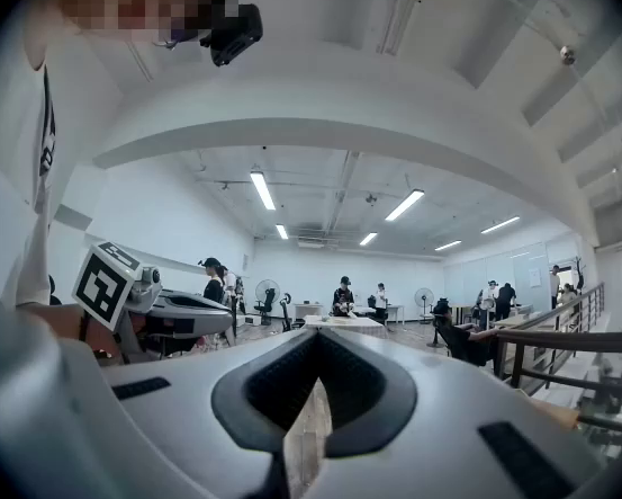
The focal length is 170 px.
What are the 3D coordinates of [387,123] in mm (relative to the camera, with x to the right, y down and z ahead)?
(466, -785, 848)

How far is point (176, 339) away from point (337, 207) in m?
4.804

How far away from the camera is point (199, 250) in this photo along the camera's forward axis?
3.626 m

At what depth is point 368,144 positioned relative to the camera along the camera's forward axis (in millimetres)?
993

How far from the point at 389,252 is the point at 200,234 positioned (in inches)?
254.83

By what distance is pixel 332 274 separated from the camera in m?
6.431

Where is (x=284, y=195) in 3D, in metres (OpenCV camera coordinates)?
(-0.711, -1.409, 4.298)

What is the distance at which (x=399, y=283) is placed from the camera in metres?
6.349

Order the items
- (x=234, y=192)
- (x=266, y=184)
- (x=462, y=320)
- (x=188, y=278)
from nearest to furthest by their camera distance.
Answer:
1. (x=266, y=184)
2. (x=188, y=278)
3. (x=234, y=192)
4. (x=462, y=320)

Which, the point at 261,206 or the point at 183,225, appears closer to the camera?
the point at 183,225

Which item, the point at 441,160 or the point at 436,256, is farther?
the point at 436,256

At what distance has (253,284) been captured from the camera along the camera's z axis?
6.415 metres

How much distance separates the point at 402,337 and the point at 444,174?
4488 mm

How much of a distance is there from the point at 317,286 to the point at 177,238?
4.819 meters

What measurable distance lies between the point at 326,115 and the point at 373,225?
5.771 metres

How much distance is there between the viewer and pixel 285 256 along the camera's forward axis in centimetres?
657.0

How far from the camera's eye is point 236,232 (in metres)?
5.376

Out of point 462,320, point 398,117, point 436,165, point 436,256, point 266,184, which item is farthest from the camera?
point 436,256

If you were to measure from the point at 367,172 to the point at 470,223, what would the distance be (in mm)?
5040

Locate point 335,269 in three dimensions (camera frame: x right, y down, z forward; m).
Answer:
(0.951, 0.782, 6.447)

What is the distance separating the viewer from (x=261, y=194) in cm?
321.5

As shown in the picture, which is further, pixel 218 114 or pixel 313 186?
pixel 313 186

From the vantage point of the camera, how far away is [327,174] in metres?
3.439
